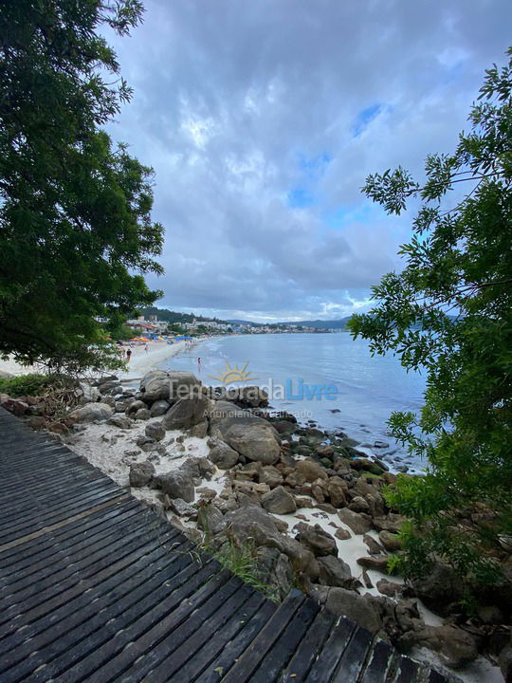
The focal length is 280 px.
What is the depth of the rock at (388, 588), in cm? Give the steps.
Edges: (376, 582), (398, 593)
Actual size ≈ 37.8 cm
Apparent size = √((398 - 376)² + (593 - 582)²) = 25 px
Depth = focal length · actual size / apparent size = 280 · 37.8 / 25 = 423.4 cm
